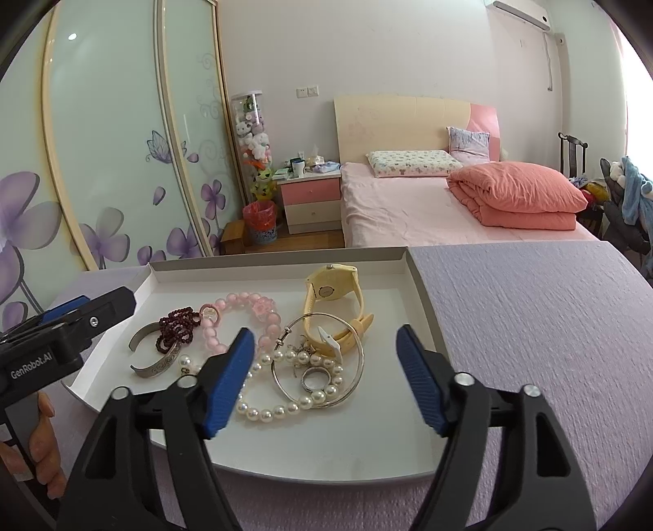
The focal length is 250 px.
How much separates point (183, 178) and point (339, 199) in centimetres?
110.2

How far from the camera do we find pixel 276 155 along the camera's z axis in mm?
1977

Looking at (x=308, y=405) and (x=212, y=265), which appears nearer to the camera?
(x=308, y=405)

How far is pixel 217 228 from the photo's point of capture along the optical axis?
1.653m

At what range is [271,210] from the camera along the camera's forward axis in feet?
5.953

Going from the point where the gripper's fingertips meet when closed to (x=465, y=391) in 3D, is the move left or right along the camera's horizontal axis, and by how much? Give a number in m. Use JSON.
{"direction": "right", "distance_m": 0.043}

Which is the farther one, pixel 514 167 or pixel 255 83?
pixel 255 83

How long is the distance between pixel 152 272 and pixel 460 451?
36.2cm

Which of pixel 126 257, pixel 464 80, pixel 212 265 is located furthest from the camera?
pixel 464 80

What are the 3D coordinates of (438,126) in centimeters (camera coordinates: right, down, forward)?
(93.5, -115.3, 171.3)

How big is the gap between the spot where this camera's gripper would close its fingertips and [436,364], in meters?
0.063

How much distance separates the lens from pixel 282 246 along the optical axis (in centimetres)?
185.5

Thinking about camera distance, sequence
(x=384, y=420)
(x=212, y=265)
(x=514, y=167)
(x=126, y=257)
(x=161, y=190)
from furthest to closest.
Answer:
(x=161, y=190) → (x=514, y=167) → (x=126, y=257) → (x=212, y=265) → (x=384, y=420)

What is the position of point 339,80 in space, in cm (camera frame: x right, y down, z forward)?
(10.7, -147.6, 161.6)

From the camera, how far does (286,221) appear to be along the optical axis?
2.087m

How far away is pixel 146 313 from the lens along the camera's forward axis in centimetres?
24.3

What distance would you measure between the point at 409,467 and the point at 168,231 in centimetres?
138.4

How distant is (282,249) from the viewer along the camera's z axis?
1.809 m

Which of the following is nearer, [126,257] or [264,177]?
[126,257]

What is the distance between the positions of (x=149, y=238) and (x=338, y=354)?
3.899 feet

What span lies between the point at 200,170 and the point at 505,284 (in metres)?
1.687

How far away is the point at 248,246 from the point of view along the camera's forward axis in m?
1.864

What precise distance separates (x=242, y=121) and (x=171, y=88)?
0.712m

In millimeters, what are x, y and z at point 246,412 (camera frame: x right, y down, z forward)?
(-55, 101, 145)

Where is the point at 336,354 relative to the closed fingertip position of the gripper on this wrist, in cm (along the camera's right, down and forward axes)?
(0.7, 2.7, 4.2)

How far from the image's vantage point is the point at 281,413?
0.468 feet

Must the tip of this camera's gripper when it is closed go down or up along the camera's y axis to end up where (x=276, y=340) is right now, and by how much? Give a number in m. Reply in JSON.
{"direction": "down", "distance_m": 0.021}
